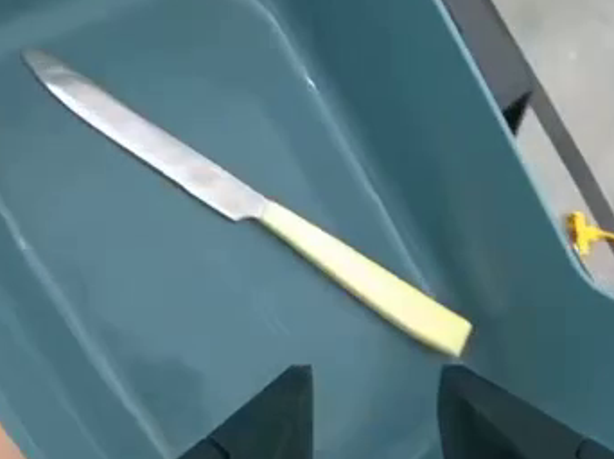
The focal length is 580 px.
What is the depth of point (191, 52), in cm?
24.6
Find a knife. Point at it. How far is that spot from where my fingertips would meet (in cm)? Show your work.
Where the fingertips would meet: pixel (387, 387), depth ≈ 10.9 cm
Knife: pixel (246, 201), depth ≈ 24.8 cm
Ahead = object depth − fingertip depth = 24.8 − 10.9 = 13.9 cm
Right of the fingertips ≈ -4.6 cm
Down from the fingertips ≈ -5.5 cm
Straight-line distance = √(ahead² + right² + down²) = √(13.9² + (-4.6)² + (-5.5)²) = 15.6 cm
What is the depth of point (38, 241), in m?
0.215
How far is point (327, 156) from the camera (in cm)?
26.7
